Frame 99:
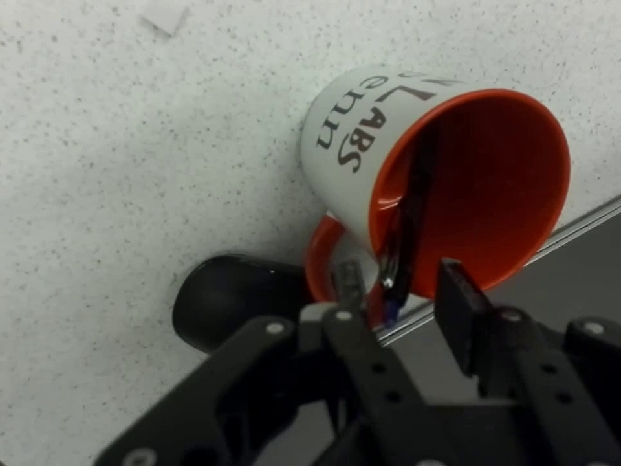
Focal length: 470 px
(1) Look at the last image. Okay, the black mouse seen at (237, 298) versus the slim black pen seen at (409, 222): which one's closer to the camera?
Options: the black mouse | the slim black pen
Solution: the slim black pen
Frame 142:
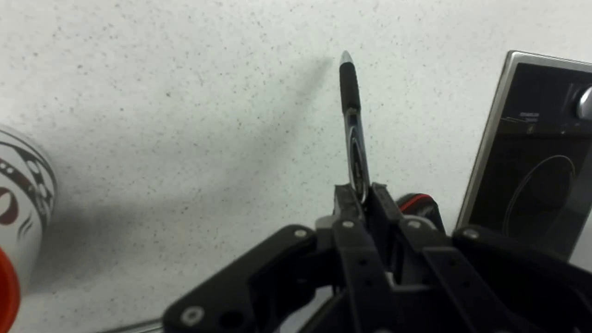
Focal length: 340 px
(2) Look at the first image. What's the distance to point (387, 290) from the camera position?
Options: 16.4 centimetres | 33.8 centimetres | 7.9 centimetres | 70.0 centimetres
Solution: 16.4 centimetres
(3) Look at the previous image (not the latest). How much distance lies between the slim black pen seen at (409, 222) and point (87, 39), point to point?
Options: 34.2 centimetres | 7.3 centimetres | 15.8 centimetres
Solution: 15.8 centimetres
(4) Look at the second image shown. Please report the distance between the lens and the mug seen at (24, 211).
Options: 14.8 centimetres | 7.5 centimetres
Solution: 14.8 centimetres
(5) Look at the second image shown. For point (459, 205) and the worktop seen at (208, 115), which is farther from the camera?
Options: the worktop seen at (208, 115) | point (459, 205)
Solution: point (459, 205)
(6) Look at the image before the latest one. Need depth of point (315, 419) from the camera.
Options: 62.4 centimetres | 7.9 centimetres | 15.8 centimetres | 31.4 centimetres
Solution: 31.4 centimetres
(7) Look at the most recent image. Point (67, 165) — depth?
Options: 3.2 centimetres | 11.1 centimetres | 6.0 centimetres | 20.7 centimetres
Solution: 20.7 centimetres
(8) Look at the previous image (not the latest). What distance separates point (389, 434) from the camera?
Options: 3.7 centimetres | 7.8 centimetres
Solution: 7.8 centimetres
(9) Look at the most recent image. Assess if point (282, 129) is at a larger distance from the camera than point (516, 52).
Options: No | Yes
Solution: No
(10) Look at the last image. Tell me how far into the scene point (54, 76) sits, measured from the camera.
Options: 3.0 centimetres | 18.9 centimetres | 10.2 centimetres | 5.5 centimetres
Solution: 18.9 centimetres
